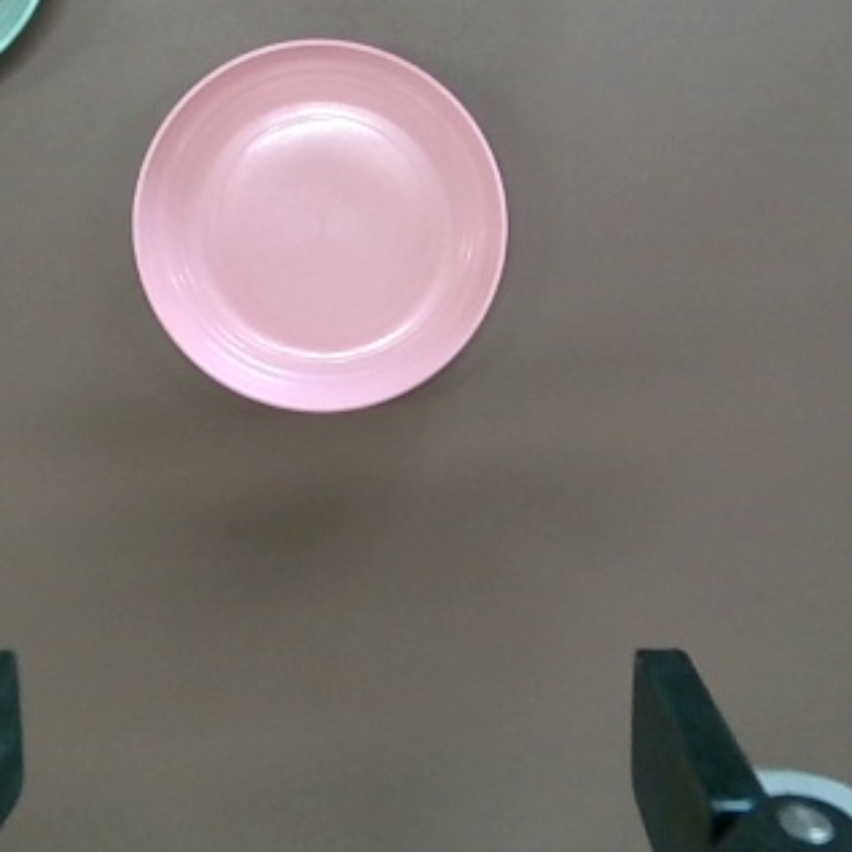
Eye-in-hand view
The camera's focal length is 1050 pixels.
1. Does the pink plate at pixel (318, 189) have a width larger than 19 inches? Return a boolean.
false
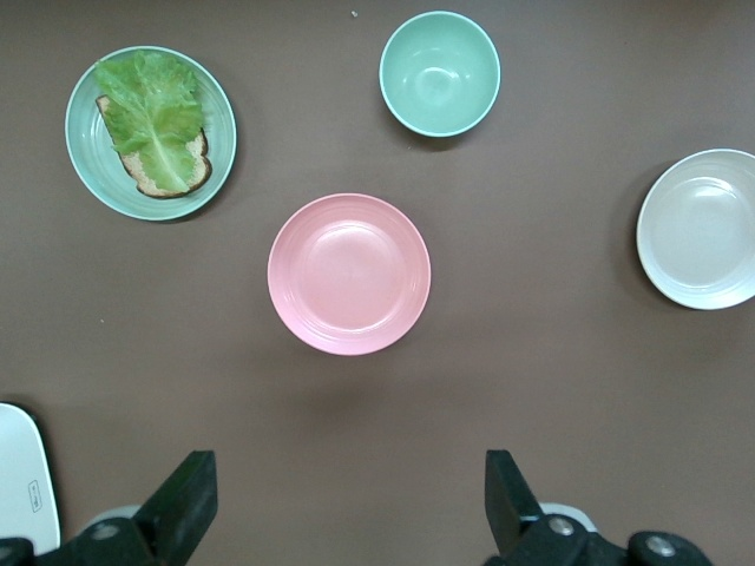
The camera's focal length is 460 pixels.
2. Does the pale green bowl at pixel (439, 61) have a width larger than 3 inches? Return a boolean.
true
